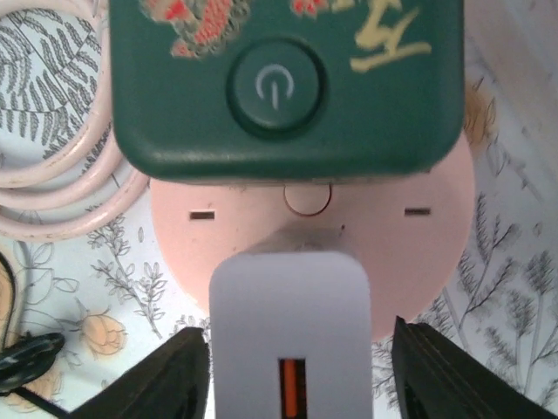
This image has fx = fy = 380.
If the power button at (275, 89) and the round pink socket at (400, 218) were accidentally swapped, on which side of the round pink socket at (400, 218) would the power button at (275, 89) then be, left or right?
right

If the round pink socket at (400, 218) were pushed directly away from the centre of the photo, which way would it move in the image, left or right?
right

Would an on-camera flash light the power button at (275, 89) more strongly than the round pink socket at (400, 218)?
yes

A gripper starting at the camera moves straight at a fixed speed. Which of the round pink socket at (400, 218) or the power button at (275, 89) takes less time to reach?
the power button

